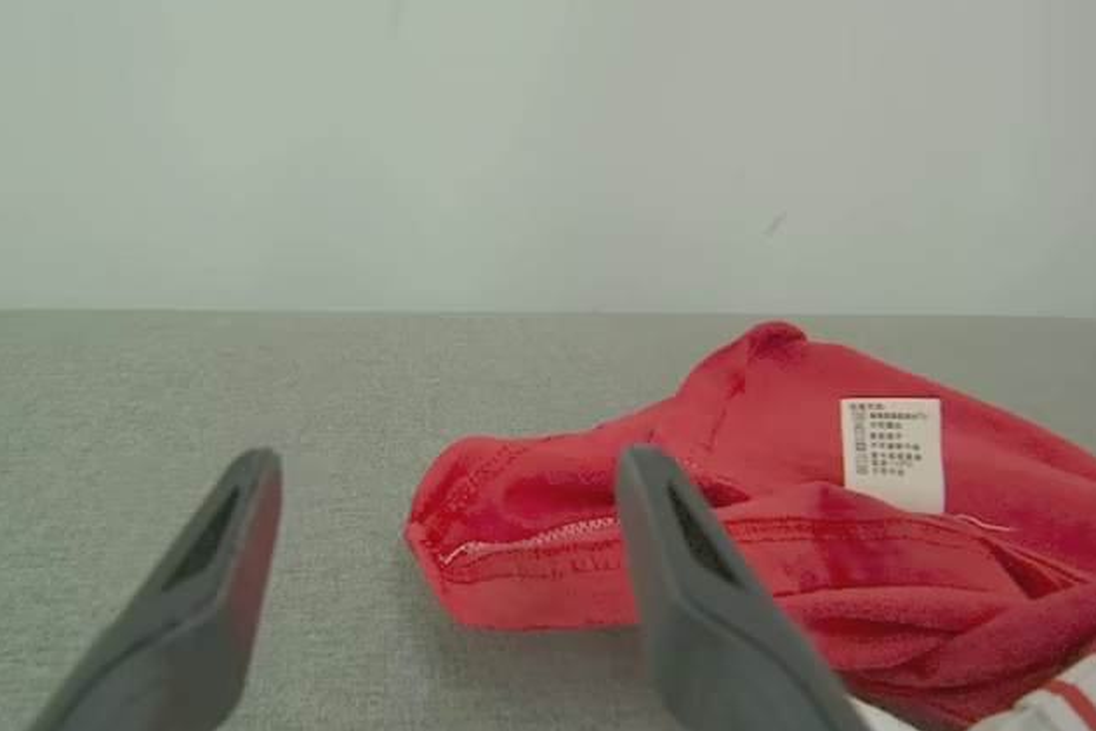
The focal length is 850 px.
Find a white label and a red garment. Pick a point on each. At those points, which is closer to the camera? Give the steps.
White label: pixel (883, 473), depth ≈ 22.4 cm
Red garment: pixel (1015, 586), depth ≈ 19.8 cm
Compare the depths: 19.8 < 22.4
Answer: red garment
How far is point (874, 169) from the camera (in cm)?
54.1
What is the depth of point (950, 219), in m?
0.56
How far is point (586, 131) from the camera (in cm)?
51.9
